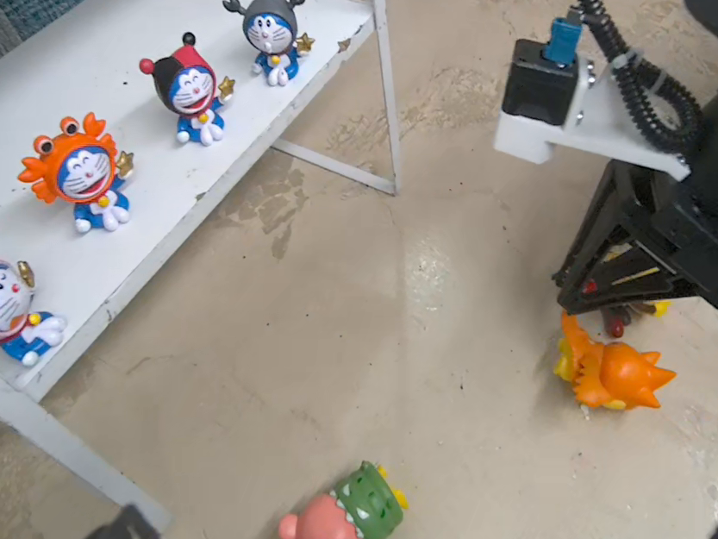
camera to the orange-hooded toy at 610,370 distance pls
346 millimetres
How far is the orange-hooded toy at 610,370 to the point at 458,65?
358 millimetres
Is the pink-and-green toy at 346,525 farther from the camera than the point at 335,290, or is it the other way around?
The point at 335,290
Looking from the camera, how much further away is the point at 326,46 than the point at 652,244?
85 millimetres
